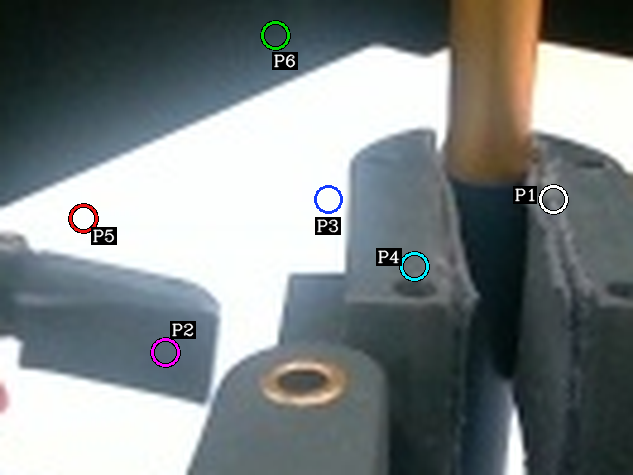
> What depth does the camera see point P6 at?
141.1cm
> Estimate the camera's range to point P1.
9.0cm
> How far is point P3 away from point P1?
38.2cm
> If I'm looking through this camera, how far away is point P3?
47.1cm
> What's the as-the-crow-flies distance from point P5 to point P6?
96.2cm
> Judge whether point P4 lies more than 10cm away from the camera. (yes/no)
no
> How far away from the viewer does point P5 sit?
48.8cm
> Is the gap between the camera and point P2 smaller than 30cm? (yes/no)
yes
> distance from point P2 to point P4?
13.6cm
